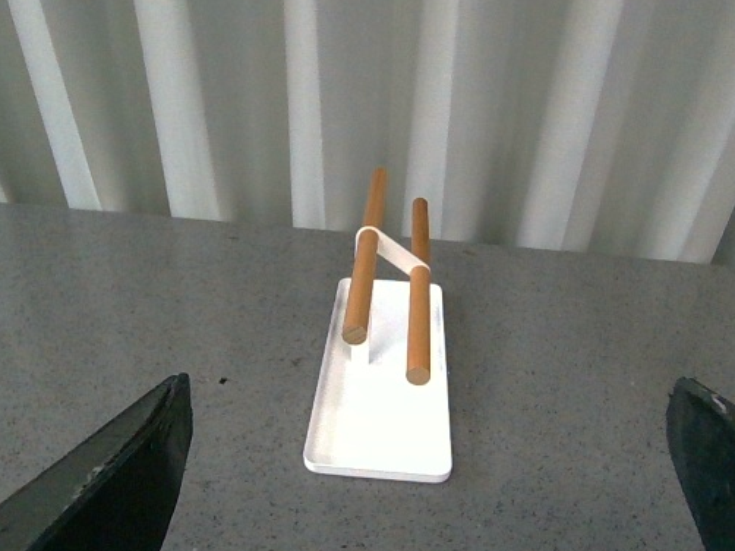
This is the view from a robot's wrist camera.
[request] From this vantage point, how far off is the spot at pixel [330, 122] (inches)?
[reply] 25.4 in
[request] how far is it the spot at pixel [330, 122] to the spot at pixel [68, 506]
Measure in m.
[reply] 0.609 m
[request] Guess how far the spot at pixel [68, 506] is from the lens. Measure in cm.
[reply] 6.7 cm
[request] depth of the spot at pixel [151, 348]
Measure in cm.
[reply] 52.8 cm
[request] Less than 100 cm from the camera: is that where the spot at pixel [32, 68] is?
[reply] Yes
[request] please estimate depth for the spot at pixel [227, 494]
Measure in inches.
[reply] 15.7 in
